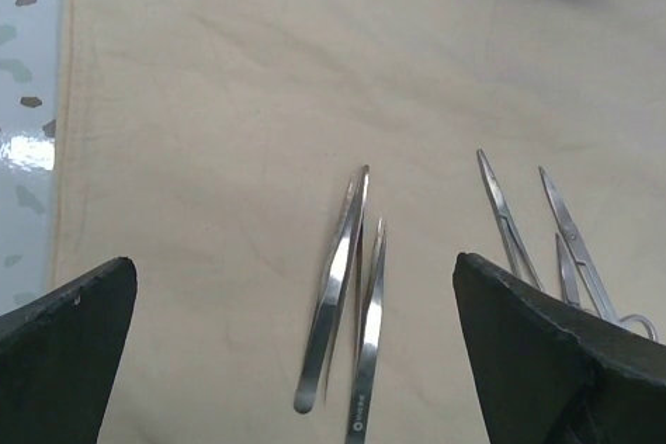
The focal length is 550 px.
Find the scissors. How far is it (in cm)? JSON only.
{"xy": [573, 242], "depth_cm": 34.1}
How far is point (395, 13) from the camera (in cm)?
33.9
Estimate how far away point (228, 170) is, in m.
0.297
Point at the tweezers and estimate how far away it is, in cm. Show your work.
Location: (339, 270)
Edge pixels: (301, 411), (367, 183)
Size in the image = √((367 - 301)² + (411 - 183)²) = 237 px
True size ≈ 12.7 cm
Depth = focal length × true size / size in the image = 550 × 12.7 / 237 = 29.5 cm
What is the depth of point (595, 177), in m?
0.353
